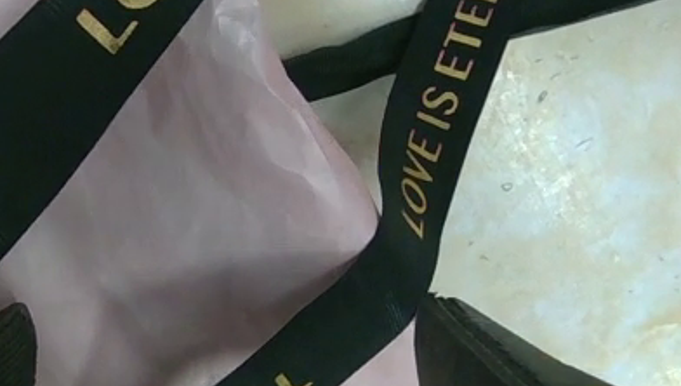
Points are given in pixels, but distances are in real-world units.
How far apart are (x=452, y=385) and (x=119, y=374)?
7.1cm

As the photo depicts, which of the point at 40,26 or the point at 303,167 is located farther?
the point at 303,167

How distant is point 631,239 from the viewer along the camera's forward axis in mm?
249

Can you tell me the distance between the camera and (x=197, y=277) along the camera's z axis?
0.506 ft

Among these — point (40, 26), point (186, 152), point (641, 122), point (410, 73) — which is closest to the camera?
point (40, 26)

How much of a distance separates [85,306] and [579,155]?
16.0 cm

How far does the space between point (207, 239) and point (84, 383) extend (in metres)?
0.040

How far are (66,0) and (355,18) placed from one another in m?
0.110

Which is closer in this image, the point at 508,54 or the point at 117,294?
the point at 117,294

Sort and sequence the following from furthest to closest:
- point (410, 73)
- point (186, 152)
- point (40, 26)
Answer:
point (410, 73)
point (186, 152)
point (40, 26)

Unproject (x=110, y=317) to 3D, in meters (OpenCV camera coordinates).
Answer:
(-0.047, 0.026, 0.149)

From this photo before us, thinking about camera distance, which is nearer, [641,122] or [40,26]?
[40,26]

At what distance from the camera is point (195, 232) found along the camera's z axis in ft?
0.493

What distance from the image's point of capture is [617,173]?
0.245 meters

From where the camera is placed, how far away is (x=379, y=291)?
0.167m

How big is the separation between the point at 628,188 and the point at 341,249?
0.406ft

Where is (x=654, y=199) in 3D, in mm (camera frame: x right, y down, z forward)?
(96, 2, 249)

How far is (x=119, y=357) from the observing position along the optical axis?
6.01 inches

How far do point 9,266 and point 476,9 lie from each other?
149 millimetres

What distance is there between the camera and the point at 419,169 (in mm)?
196

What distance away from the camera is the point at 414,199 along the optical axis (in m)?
0.188

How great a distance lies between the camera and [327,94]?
8.63 inches

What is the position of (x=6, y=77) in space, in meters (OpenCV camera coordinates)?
(-0.057, -0.020, 0.121)
